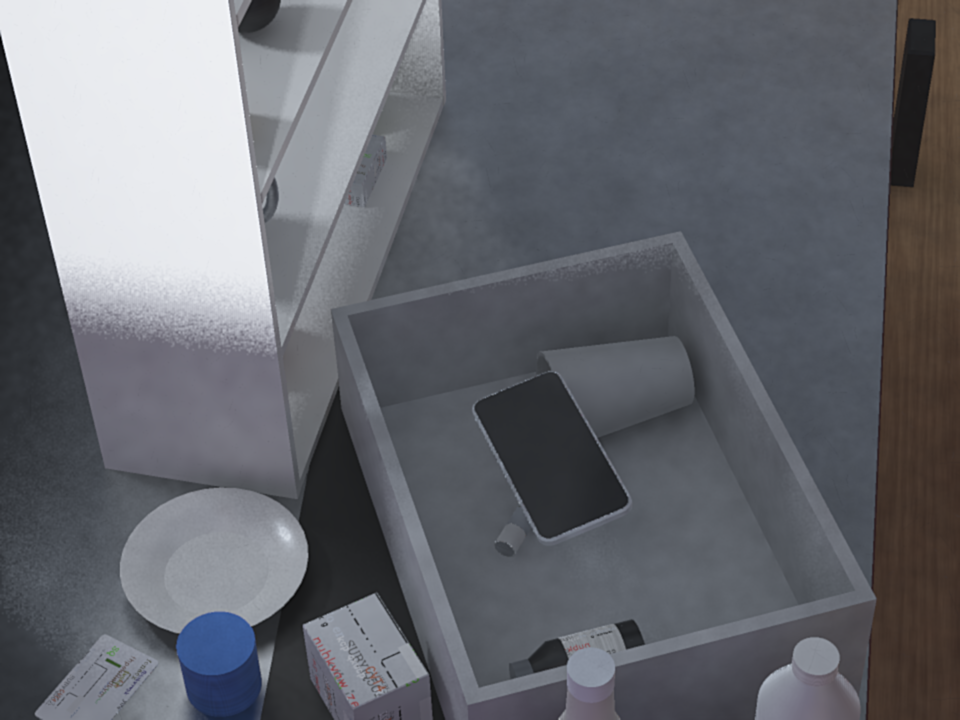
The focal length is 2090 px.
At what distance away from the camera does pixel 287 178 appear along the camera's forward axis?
5.673 feet

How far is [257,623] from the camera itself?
1.621m

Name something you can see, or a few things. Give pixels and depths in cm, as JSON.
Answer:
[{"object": "card", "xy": [99, 683], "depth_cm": 158.5}, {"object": "cup", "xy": [623, 380], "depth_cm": 168.8}]

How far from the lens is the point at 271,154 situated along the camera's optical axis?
4.957 feet

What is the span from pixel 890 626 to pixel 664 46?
0.826 m

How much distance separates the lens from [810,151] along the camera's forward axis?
198.8 centimetres

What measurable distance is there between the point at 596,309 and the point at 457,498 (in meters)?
0.204

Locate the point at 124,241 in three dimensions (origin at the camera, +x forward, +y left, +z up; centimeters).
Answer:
(153.2, 26.1, 8.7)

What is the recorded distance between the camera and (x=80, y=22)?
138.8 cm

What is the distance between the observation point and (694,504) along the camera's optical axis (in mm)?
1687

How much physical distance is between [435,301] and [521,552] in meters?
0.216

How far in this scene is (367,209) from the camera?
1.933 metres

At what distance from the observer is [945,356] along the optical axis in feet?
9.302

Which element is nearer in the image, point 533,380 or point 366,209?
point 533,380

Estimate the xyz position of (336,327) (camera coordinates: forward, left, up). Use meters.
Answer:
(1.675, 0.115, 0.026)

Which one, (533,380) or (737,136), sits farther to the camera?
(737,136)

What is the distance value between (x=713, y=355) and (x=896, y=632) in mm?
950

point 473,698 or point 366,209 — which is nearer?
point 473,698
